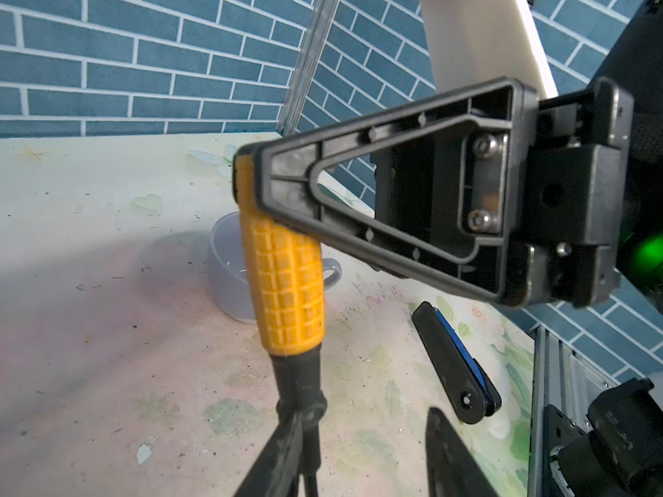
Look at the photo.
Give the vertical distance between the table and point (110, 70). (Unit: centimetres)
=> It's 7.8 cm up.
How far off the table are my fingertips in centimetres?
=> The tips are 21.3 cm up.
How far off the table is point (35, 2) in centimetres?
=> Its height is 14.2 cm.
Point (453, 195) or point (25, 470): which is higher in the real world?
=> It's point (453, 195).
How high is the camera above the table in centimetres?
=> It's 29.8 cm up.
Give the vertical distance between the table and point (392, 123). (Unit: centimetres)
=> It's 27.9 cm up.
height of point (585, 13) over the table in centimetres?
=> It's 43.8 cm up.
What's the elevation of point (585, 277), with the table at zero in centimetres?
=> Its height is 27.2 cm.
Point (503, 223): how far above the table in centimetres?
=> It's 27.3 cm up.
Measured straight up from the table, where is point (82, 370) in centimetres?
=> Its height is 0.0 cm.
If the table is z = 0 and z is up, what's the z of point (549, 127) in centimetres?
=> Its height is 29.7 cm.
